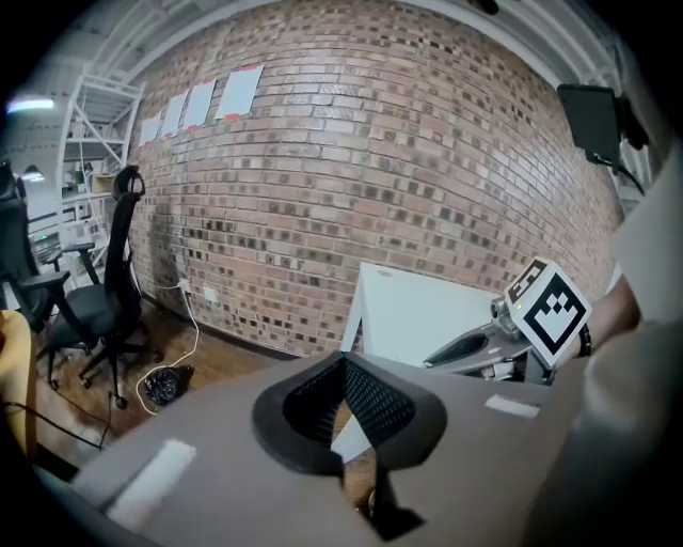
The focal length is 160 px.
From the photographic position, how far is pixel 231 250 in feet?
2.38

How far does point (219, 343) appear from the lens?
925 millimetres

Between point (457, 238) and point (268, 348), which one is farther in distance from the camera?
point (268, 348)

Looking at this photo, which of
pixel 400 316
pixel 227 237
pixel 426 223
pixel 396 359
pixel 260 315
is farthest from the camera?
pixel 260 315

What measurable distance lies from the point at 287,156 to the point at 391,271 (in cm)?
63.8

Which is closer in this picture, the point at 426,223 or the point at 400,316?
the point at 400,316

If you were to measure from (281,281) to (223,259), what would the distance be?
1.152 ft

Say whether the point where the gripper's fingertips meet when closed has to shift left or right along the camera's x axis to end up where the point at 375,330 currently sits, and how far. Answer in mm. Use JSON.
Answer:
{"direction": "right", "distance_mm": 56}

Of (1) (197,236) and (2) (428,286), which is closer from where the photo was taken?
(2) (428,286)

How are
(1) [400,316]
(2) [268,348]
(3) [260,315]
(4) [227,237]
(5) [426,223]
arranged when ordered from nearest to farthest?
(1) [400,316] < (5) [426,223] < (4) [227,237] < (3) [260,315] < (2) [268,348]

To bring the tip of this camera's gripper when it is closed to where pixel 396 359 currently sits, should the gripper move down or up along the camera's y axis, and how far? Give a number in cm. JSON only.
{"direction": "down", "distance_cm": 8.2}

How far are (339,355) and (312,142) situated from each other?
0.73 metres

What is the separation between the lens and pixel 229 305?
847 millimetres

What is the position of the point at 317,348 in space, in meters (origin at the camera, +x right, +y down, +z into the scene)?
(-0.135, 0.451, 0.892)

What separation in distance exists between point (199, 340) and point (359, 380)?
136.8 centimetres

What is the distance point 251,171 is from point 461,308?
97.3cm

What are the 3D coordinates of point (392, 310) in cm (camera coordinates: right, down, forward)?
(12.1, 8.9, 36.2)

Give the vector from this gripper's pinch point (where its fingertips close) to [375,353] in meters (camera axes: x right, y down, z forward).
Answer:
(0.045, 0.071, 0.120)

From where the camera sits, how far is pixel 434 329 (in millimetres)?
315

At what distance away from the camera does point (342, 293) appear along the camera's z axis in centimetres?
75.2

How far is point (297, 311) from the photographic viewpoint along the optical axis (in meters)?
0.81

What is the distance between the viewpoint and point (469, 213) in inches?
22.55

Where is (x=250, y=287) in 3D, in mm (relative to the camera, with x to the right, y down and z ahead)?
(-479, 82, 789)

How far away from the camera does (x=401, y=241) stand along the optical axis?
0.65m

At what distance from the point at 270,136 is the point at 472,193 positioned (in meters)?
0.90

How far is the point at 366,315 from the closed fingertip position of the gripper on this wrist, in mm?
232

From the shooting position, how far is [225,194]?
62.8 cm
